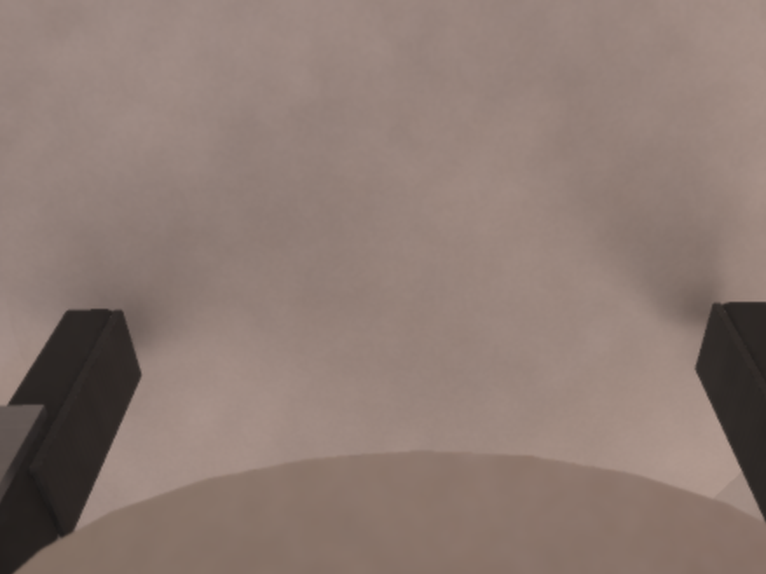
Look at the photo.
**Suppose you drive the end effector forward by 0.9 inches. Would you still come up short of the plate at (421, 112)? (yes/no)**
No

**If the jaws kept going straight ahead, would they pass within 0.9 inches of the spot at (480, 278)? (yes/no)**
Yes

